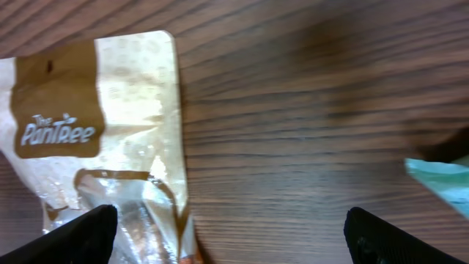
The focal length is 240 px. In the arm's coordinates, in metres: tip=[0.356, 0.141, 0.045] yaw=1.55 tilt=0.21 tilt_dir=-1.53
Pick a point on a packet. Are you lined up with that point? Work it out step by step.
Packet: pixel (91, 144)
Spot straight below the gripper: (251, 153)
Offset right in the image ~ -0.094 m
Offset up in the image ~ 0.005 m
Image right, in the arm's axes = (cos(yaw), sin(yaw)) = (cos(1.55), sin(1.55)) = (0.021, 1.000)
Image up, in the arm's axes = (-sin(yaw), cos(yaw)) = (-1.000, 0.021)
Move = offset right * image right + offset up * image up = -0.094 * (0.021, 1.000) + 0.005 * (-1.000, 0.021) = (-0.007, -0.094) m
New position = tip + move = (0.356, 0.141) + (-0.007, -0.094) = (0.349, 0.047) m
Length of the move = sqrt((-0.007)**2 + (-0.094)**2) = 0.094 m
Lined up (within 0.02 m)? 0.094 >= 0.02, so no
